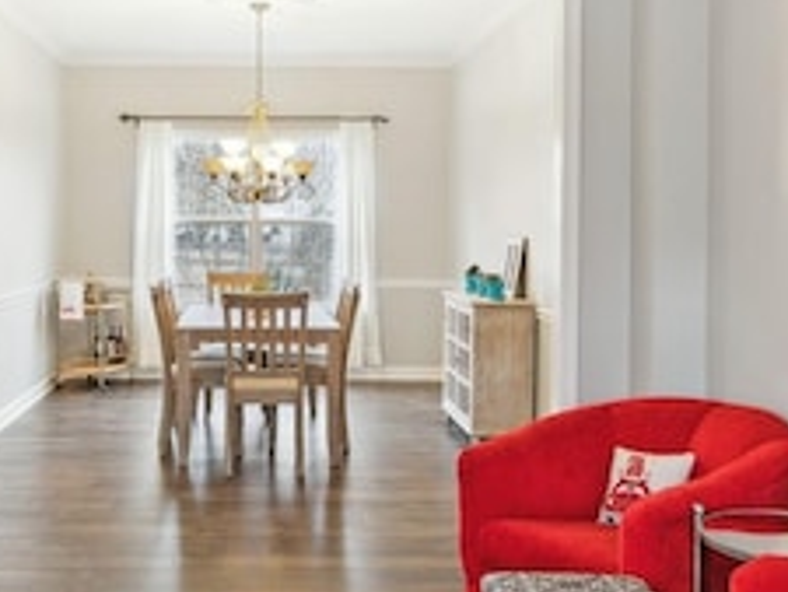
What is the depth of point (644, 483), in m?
3.170
